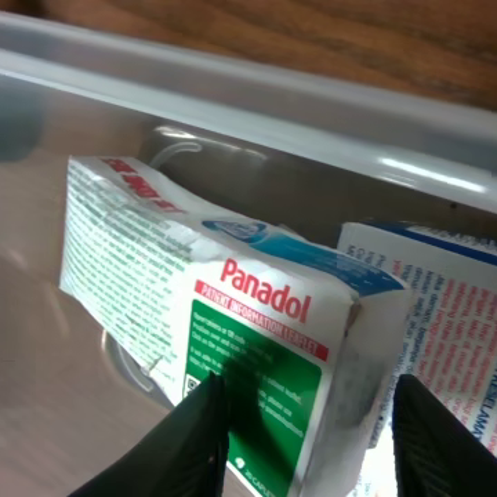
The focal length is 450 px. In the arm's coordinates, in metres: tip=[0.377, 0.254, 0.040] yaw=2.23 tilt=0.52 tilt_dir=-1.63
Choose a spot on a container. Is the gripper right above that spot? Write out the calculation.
Container: at (15, 405)
Where the gripper would land: (309, 411)
Error right in the picture ≈ -0.183 m
Error up in the picture ≈ -0.056 m
Picture right, in the arm's axes = (cos(yaw), sin(yaw)) = (cos(2.23), sin(2.23)) = (-0.612, 0.790)
Picture up, in the arm's axes = (-sin(yaw), cos(yaw)) = (-0.790, -0.612)
Move = error right * picture right + error up * picture up = -0.183 * (-0.612, 0.790) + (-0.056) * (-0.790, -0.612) = (0.156, -0.110) m
Goal = tip + move = (0.377, 0.254) + (0.156, -0.110) = (0.533, 0.144) m
Distance to move = sqrt(0.156^2 + (-0.110)^2) = 0.191 m
Lined up (within 0.02 m)? 0.191 >= 0.02, so no
